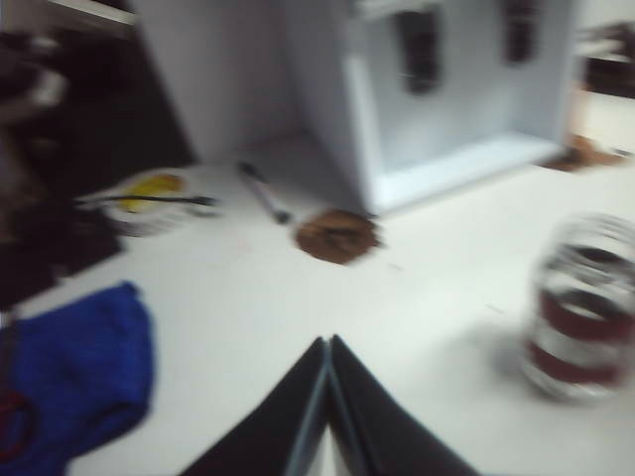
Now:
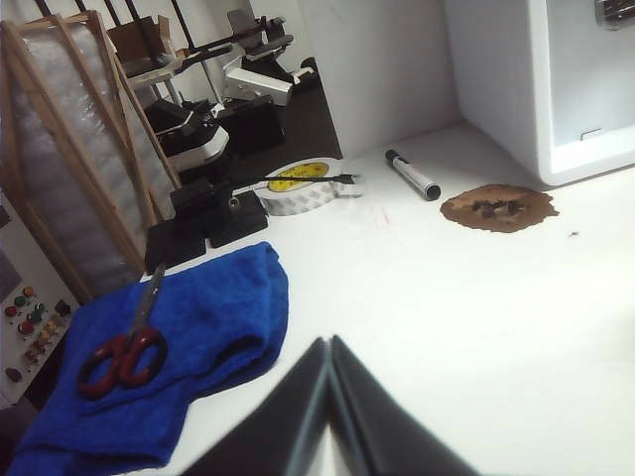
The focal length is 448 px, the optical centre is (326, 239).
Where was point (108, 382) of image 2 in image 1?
out of view
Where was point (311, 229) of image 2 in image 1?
[171, 256]
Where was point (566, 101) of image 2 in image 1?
[388, 143]
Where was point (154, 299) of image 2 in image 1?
[13, 354]
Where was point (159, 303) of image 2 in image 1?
[16, 359]
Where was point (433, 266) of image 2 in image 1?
[286, 299]
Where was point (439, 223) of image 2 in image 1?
[291, 251]
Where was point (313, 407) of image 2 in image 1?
on the gripper
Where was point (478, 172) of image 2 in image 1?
[321, 193]
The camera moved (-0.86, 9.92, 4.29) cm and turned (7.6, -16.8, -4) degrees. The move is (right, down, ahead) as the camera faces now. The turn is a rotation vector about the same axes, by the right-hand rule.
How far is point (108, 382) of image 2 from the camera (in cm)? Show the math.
Same point in image 1: out of view, so can't triangulate
Estimated depth ≈ 36.4 cm
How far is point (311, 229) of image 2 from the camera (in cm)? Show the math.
Same point in image 1: (171, 256)
Lens distortion: small
Corrected for the turn = (171, 256) rotated by (-7.6, 16.8, 4) degrees = (304, 308)
Disparity in y = 308 − 229 = 79 px
Pixels from centre = 308 − 239 = 69 px
Depth = (focal length × move down − pixels from centre × move ahead) ÷ disparity = (448 × 9.92 − 69 × 4.29) ÷ 79 = (4444.16 − 296.01) ÷ 79 = 4148.15 ÷ 79 = 52.5 cm
